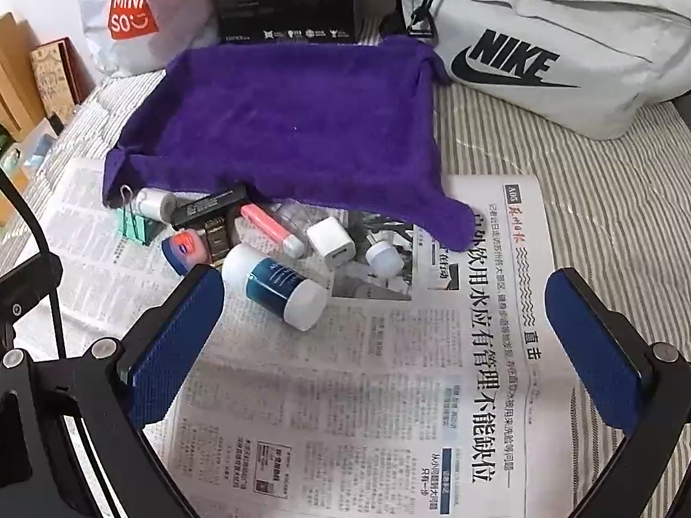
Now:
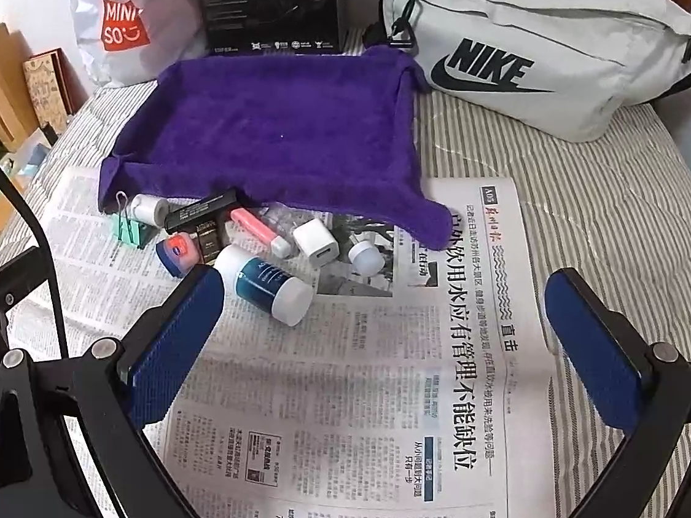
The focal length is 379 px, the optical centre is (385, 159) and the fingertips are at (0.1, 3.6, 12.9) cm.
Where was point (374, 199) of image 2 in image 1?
[386, 195]
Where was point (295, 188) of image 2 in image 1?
[305, 183]
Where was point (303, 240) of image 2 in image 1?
[318, 239]
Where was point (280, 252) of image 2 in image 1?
[293, 251]
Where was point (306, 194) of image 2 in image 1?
[317, 189]
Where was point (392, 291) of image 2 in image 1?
[411, 294]
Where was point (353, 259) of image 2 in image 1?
[370, 260]
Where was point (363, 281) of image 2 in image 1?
[381, 284]
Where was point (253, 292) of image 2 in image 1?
[264, 295]
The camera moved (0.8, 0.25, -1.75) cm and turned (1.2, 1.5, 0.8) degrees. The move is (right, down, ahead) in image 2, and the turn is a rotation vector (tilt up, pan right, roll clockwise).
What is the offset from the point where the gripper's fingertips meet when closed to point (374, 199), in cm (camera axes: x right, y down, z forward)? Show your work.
Match in image 1: (386, 195)
Lens distortion: small
Without the rotation = (386, 195) rotated by (-1.2, -1.5, -0.8) degrees = (377, 203)
Disparity in y = 203 − 199 = 4 px, too small to triangulate
Depth by eye ≈ 32.0 cm
Right of the camera = (x − centre x) × depth ÷ focal length = (374 − 385) × 32.0 ÷ 379 = -0.9 cm
Down from the camera = (y − centre y) × depth ÷ focal length = (199 − 159) × 32.0 ÷ 379 = 3.4 cm
From the fingertips = (right, down, depth) − fingertips = (-0.9, 3.4, 32.0) − (0.1, 3.6, 12.9) = (-1.0, -0.2, 19.1) cm
Between the fingers? no
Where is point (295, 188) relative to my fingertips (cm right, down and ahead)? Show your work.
Match in image 1: (305, 183)
Lens distortion: small
Without the rotation = (305, 183) rotated by (-1.2, -1.5, -0.8) degrees = (295, 192)
Disparity in y = 192 − 188 = 4 px, too small to triangulate
Depth by eye ≈ 32.3 cm
Right of the camera ≈ -7.8 cm
Down from the camera ≈ 2.6 cm
From the fingertips = (right, down, depth) − fingertips = (-7.8, 2.6, 32.3) − (0.1, 3.6, 12.9) = (-7.9, -1.0, 19.4) cm
Between the fingers? no
